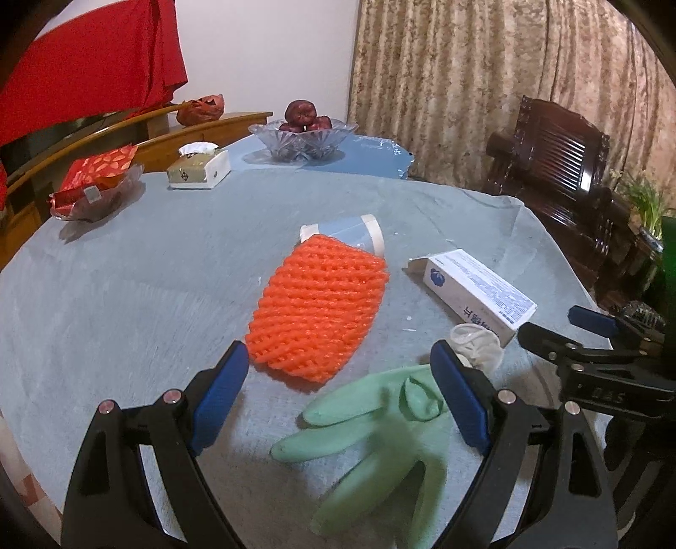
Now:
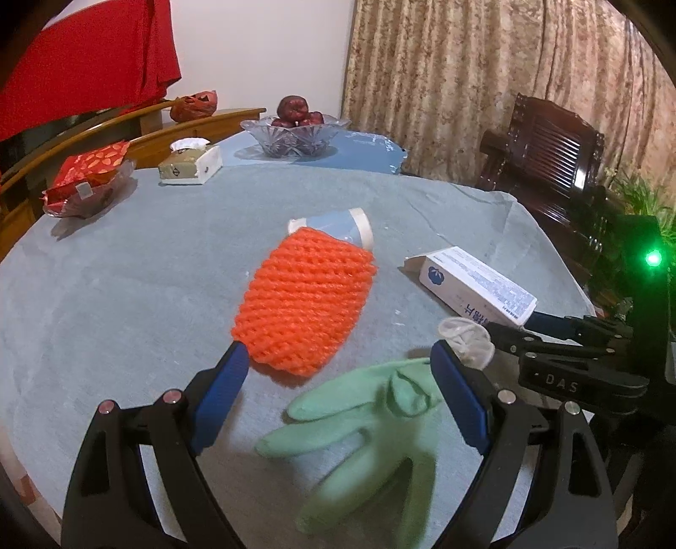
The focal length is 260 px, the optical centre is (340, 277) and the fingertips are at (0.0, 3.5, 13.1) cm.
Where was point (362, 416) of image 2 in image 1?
[375, 421]
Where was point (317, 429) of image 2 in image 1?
[331, 434]
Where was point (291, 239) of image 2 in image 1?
[304, 246]
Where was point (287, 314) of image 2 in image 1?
[302, 321]
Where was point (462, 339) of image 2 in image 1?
[473, 345]
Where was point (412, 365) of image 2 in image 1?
[423, 371]
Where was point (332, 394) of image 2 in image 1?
[346, 399]
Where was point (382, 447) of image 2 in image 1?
[395, 450]
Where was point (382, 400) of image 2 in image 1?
[394, 405]
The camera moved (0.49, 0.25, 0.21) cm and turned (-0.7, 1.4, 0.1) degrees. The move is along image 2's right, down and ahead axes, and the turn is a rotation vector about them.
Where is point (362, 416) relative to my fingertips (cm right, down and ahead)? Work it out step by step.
Same point in image 1: (375, 421)
Lens distortion: too large to triangulate
Depth by eye ≈ 13.4 cm
Right of the camera ≈ 1.3 cm
Down from the camera ≈ 8.0 cm
From the fingertips = (right, down, depth) - fingertips = (1.3, 8.0, 13.4) - (0.0, 3.5, 13.1) = (1.3, 4.5, 0.3) cm
Would closing now pinch that exact spot? no
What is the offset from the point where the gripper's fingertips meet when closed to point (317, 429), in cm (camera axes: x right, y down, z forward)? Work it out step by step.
Same point in image 1: (331, 434)
Lens distortion: too large to triangulate
Depth by eye ≈ 12.8 cm
Right of the camera ≈ -1.3 cm
Down from the camera ≈ 8.6 cm
From the fingertips = (right, down, depth) - fingertips = (-1.3, 8.6, 12.8) - (0.0, 3.5, 13.1) = (-1.3, 5.1, -0.3) cm
Would closing now pinch that exact spot? no
